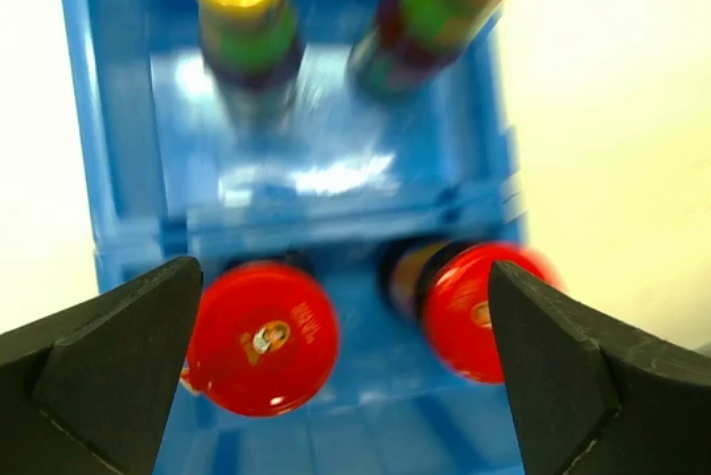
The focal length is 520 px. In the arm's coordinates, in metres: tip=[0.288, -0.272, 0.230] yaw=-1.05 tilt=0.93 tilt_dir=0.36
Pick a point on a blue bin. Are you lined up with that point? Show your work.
Blue bin: at (357, 173)
Where the gripper would land if lowered straight down: (304, 253)
Gap right in the picture: about 0.046 m
Gap up in the picture: about 0.051 m
Picture right, in the arm's axes = (cos(yaw), sin(yaw)) = (cos(-1.05), sin(-1.05)) = (0.498, -0.867)
Picture up, in the arm's axes = (-sin(yaw), cos(yaw)) = (0.867, 0.498)
Move = gap right * picture right + gap up * picture up = 0.046 * (0.498, -0.867) + 0.051 * (0.867, 0.498) = (0.067, -0.014) m
Goal = tip + move = (0.288, -0.272) + (0.067, -0.014) = (0.355, -0.286) m
Distance to move = sqrt(0.067^2 + (-0.014)^2) = 0.068 m
Lined up (within 0.02 m)? 0.068 >= 0.02, so no
